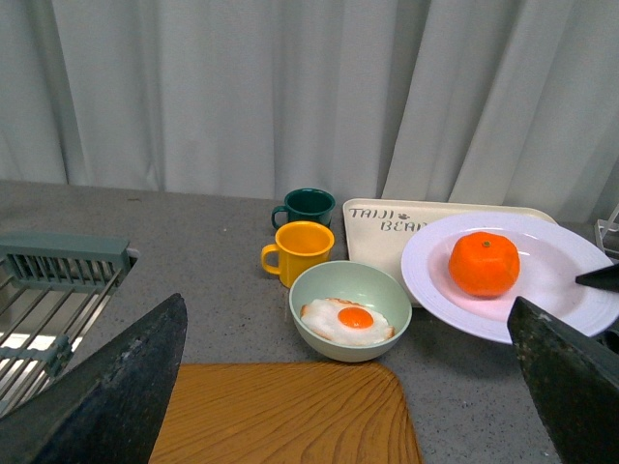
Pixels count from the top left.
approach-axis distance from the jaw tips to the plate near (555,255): 30.2 centimeters
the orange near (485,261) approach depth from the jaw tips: 27.1 centimeters
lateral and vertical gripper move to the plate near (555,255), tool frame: right 28.2 centimeters, down 17.8 centimeters
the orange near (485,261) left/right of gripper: right
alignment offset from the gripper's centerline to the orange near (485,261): right 18.2 centimeters, down 16.5 centimeters
